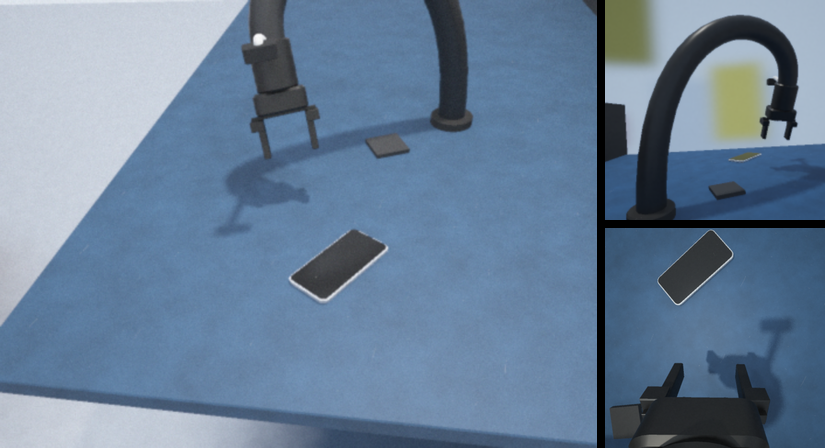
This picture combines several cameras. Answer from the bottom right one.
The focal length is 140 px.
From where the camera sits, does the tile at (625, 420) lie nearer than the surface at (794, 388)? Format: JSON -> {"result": false}
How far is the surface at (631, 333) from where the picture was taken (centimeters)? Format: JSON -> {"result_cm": 31.6}
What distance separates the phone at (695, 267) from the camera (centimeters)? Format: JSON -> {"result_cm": 28.4}
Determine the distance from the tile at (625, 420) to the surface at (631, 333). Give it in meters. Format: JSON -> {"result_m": 0.195}
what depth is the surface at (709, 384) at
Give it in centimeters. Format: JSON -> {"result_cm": 29.1}
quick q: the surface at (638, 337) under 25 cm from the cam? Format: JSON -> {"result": false}
